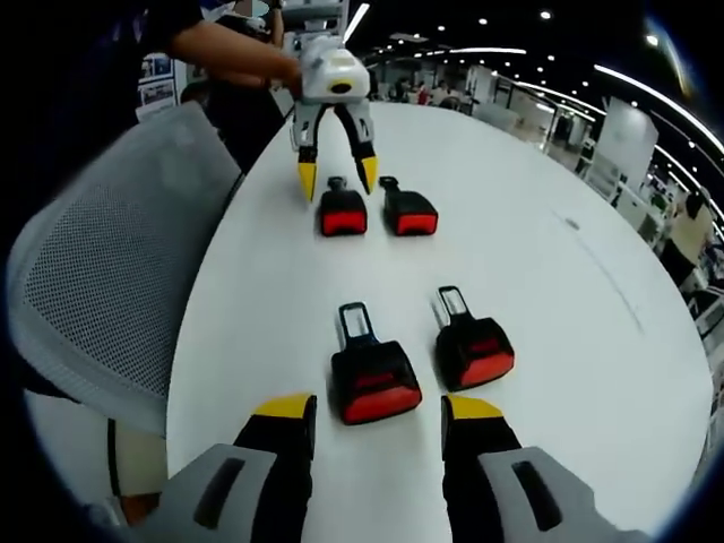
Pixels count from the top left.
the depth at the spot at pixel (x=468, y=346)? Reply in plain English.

About 14.7 cm.

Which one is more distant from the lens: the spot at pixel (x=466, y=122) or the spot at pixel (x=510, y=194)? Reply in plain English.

The spot at pixel (x=466, y=122), by depth.

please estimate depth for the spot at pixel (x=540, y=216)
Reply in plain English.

34.5 cm, roughly.

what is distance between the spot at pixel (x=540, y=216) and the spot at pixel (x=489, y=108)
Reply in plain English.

The distance is about 152.8 cm.

